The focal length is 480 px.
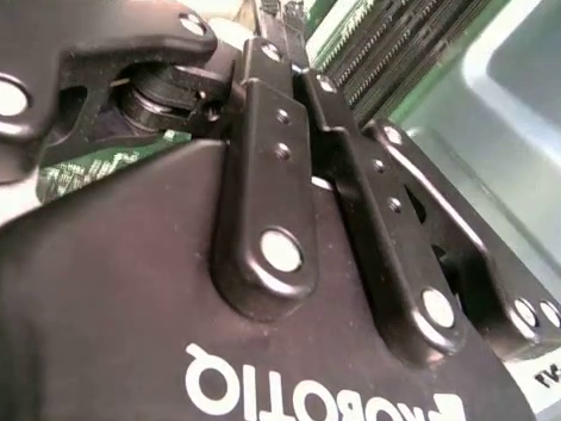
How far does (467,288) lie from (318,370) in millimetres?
56

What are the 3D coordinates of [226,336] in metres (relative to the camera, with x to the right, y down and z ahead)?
(-0.008, 0.018, 0.066)

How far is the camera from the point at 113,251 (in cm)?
6.6

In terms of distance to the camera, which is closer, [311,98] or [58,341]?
[58,341]

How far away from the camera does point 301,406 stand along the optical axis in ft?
0.213

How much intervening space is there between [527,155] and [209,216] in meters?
0.122

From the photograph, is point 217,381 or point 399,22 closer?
point 217,381

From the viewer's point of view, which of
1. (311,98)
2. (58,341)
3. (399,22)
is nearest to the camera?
(58,341)

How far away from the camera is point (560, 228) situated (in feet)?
0.468

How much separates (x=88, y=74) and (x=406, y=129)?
0.145m

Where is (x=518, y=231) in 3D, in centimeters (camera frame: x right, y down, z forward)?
(7.4, 0.7, 15.2)

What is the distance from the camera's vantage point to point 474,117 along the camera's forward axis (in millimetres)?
179

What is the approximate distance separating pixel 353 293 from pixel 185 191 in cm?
3.5

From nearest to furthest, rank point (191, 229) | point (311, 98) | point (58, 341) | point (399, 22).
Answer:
1. point (58, 341)
2. point (191, 229)
3. point (311, 98)
4. point (399, 22)

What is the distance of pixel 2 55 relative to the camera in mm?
74

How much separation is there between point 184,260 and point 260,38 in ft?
0.268

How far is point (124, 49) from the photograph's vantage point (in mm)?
97

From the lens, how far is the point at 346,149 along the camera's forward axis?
109 millimetres

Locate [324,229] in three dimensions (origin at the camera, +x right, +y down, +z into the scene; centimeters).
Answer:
(0.8, 0.4, 9.4)

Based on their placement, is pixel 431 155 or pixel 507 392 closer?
pixel 507 392

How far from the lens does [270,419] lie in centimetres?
6.1

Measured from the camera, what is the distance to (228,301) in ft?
0.229
